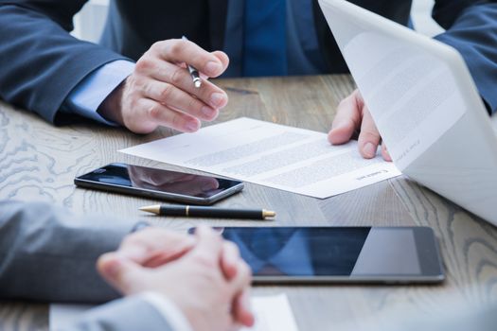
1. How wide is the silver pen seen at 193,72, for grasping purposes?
I'd say 0.01 metres.
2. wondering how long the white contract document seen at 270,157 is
I'd put the white contract document seen at 270,157 at 0.31 metres.
